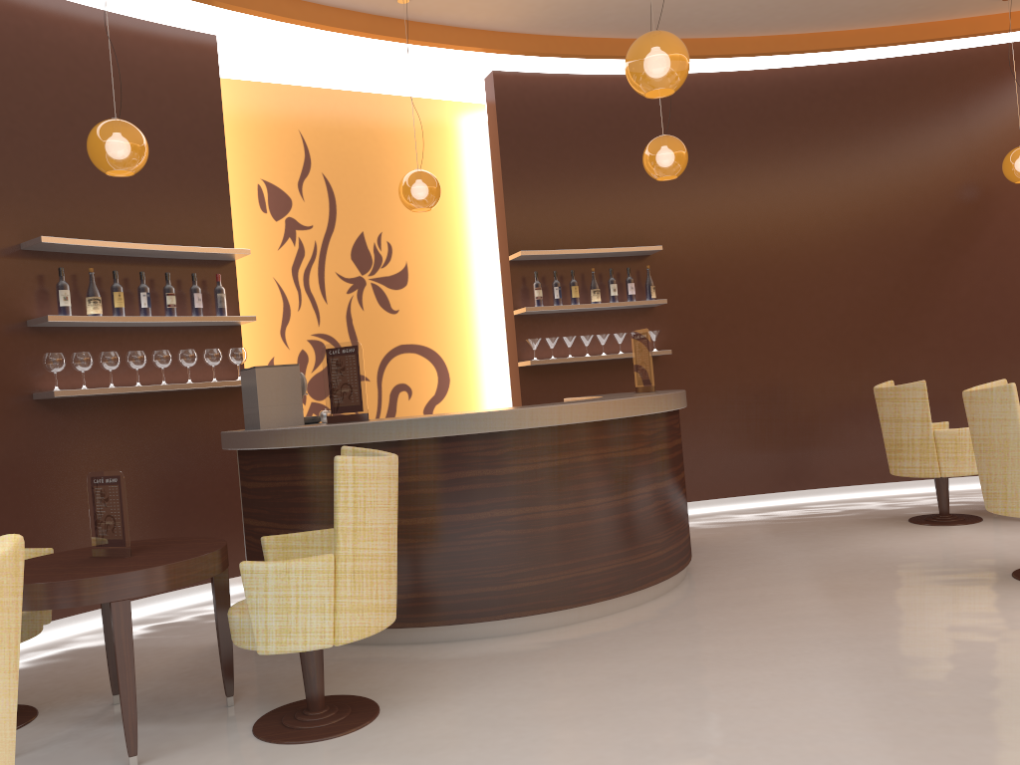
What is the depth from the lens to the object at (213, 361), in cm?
579.7
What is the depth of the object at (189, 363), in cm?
567.7
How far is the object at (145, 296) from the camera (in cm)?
550.8
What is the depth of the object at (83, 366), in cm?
519.2
